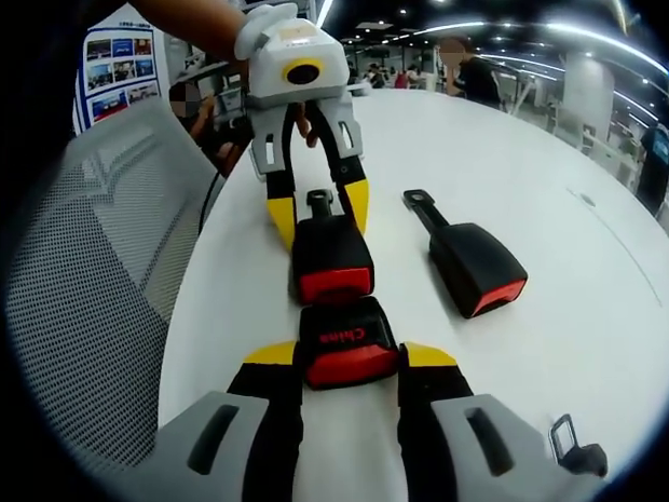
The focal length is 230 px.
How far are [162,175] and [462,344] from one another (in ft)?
1.136

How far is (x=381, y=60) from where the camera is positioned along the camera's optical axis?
402.7cm

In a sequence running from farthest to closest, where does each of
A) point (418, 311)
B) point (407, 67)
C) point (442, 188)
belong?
point (407, 67) → point (442, 188) → point (418, 311)

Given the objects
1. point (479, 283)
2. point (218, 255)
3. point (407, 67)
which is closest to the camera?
point (479, 283)

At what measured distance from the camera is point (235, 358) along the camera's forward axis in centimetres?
13.1

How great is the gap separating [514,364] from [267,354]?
0.495 feet

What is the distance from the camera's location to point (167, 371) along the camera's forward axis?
0.393ft

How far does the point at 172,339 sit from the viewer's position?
0.463 ft

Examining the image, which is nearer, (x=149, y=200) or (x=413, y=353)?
(x=413, y=353)

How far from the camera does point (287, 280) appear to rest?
178 millimetres

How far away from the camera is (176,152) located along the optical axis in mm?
238

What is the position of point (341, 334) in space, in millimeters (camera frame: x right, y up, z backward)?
(3, -42, -110)

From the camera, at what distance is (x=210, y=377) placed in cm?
12.0

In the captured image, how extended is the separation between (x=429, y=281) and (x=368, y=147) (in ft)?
0.980

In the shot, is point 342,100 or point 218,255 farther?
point 218,255

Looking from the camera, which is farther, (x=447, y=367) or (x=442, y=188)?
(x=442, y=188)

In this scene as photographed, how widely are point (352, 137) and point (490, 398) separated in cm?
20.2

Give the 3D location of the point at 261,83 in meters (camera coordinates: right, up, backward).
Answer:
(-0.051, 0.112, -0.118)

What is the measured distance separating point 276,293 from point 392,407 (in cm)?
11.5

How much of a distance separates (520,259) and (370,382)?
173 mm

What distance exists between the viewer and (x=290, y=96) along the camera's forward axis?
5.57 inches

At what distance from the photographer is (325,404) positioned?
0.108 m

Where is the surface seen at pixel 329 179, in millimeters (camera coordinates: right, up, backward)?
(-7, 95, -293)
